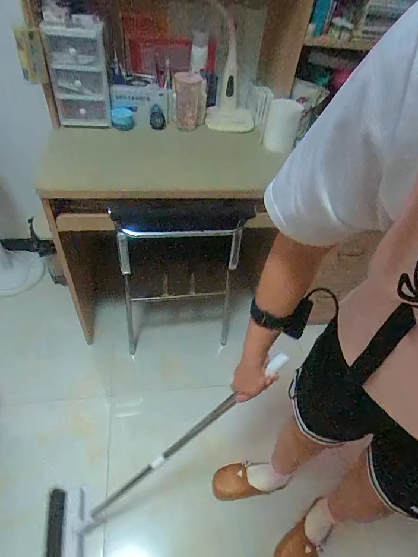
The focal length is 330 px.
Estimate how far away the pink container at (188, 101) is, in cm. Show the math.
Edges: (189, 71), (191, 130)
Real size ≈ 19.0 cm
Size in the image = √((191 - 189)² + (130 - 71)²) = 59 px
Depth = focal length × real size / size in the image = 330 × 19.0 / 59 = 106.3 cm
